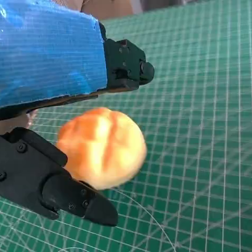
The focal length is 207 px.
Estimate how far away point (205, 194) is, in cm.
15.1
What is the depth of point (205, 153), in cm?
16.6
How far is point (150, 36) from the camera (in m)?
0.267
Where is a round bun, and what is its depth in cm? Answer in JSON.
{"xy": [101, 146], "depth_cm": 15.3}
